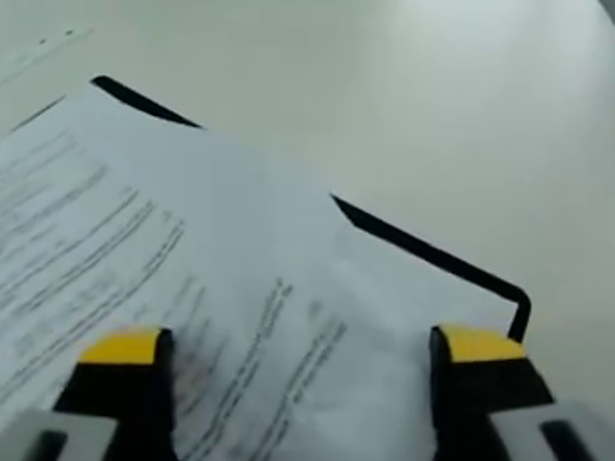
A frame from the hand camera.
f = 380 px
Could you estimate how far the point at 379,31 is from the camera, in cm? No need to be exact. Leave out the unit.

31

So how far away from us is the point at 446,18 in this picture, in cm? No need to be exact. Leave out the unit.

34

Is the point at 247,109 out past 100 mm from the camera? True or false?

true

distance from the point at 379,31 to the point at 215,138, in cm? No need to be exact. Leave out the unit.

21

